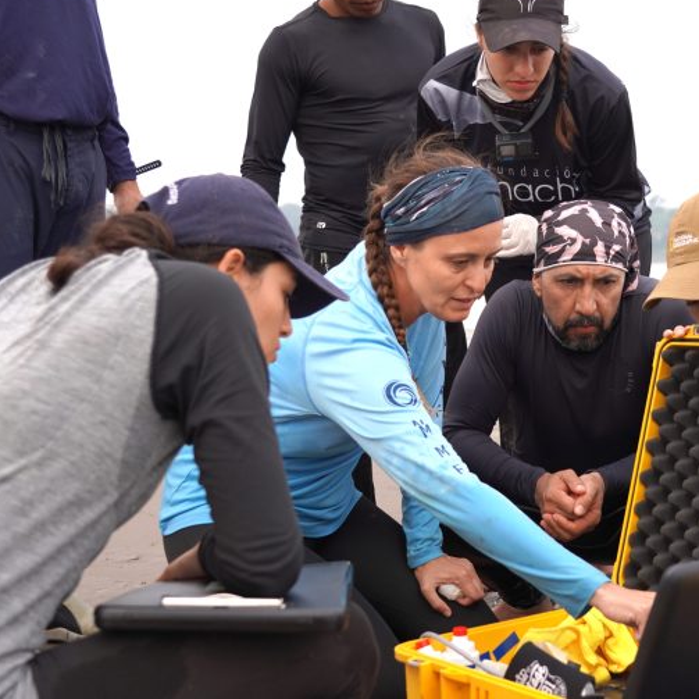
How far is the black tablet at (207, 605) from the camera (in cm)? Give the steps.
Opposite edges: (94, 616), (351, 593)
Physical size ≈ 38.2 cm
Size in the image = √((351 - 94)² + (616 - 593)²) = 258 px
Focal length ≈ 1310 px
Depth = focal length × physical size / size in the image = 1310 × 38.2 / 258 = 194.0 cm
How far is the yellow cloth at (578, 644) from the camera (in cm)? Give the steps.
Opposite edges: (531, 628), (620, 674)
Physical size ≈ 20.2 cm
Size in the image = √((620 - 531)² + (674 - 628)²) = 100 px
Depth = focal length × physical size / size in the image = 1310 × 20.2 / 100 = 264.6 cm
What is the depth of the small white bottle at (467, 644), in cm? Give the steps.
Opposite edges: (453, 628), (472, 667)
Physical size ≈ 8.5 cm
Size in the image = √((472 - 453)² + (667 - 628)²) = 43 px
Depth = focal length × physical size / size in the image = 1310 × 8.5 / 43 = 259.0 cm
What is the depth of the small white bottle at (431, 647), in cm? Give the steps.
Opposite edges: (417, 642), (443, 653)
Physical size ≈ 5.7 cm
Size in the image = √((443 - 417)² + (653 - 642)²) = 28 px
Depth = focal length × physical size / size in the image = 1310 × 5.7 / 28 = 266.7 cm
